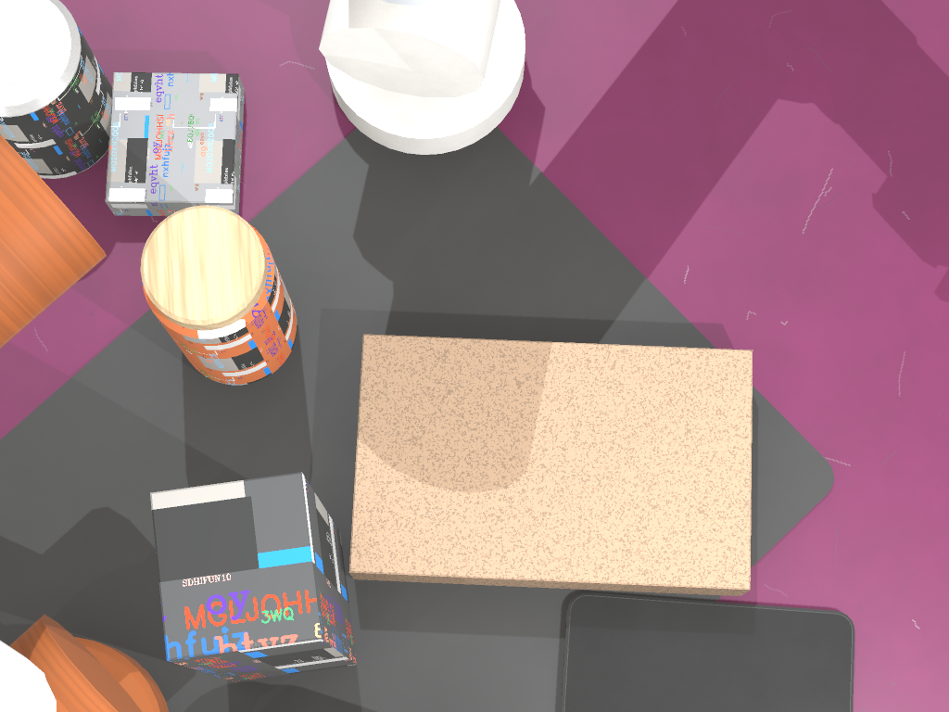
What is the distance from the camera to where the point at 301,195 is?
1.028 meters

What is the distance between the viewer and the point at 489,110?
1.004 metres

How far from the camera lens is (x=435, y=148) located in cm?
102.0

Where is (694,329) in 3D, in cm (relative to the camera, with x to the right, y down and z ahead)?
(12.4, -1.5, 100.9)

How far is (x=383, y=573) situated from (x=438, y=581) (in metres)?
0.041

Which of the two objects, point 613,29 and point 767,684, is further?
point 613,29

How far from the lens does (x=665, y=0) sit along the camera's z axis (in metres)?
1.055

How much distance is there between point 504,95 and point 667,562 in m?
0.276

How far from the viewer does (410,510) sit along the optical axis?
3.111 feet

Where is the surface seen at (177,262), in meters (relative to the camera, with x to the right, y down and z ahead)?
(-0.145, -0.046, 0.876)

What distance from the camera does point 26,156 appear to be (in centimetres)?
99.1

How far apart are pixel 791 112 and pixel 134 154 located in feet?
1.238

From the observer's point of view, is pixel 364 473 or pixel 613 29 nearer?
pixel 364 473

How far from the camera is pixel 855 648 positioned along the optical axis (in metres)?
0.972

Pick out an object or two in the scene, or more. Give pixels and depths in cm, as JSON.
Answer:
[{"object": "box", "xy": [553, 465], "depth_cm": 95.3}]

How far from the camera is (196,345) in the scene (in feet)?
2.972

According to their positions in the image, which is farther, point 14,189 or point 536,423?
point 536,423

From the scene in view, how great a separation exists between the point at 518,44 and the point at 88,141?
0.811 feet
